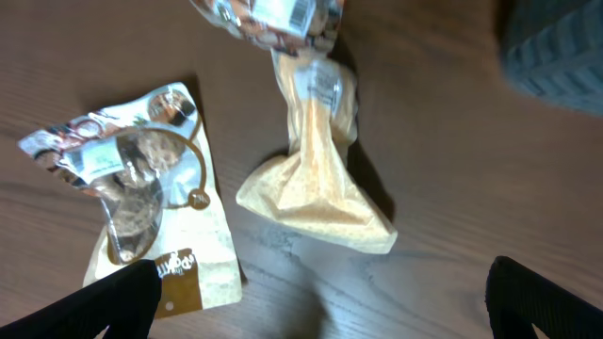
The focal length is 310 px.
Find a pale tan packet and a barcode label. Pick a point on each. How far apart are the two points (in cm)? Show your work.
Pale tan packet: pixel (300, 191), depth ≈ 27.2 cm
Barcode label: pixel (285, 14), depth ≈ 26.0 cm
Offset across the image ≈ 15.2 cm
Depth offset = 27.2 − 26.0 = 1.2 cm
Straight-line distance = √(offset across the image² + depth offset²) = √(15.2² + 1.2²) = 15.2 cm
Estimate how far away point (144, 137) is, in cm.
29.3
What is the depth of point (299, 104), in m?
0.267
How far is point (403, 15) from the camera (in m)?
0.281
